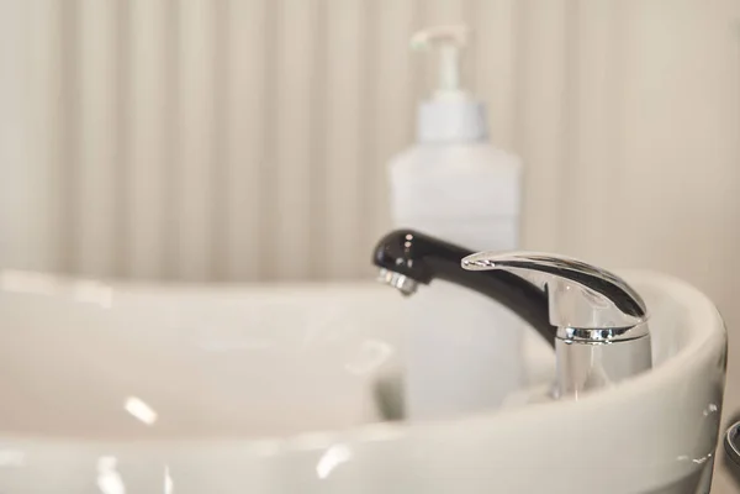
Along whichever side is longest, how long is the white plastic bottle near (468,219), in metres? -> 0.221 m
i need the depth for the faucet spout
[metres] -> 0.684 m
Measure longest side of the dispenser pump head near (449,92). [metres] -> 0.068 m
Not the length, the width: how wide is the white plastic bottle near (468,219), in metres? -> 0.069 m
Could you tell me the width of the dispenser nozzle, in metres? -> 0.033 m
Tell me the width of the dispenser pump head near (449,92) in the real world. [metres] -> 0.035 m
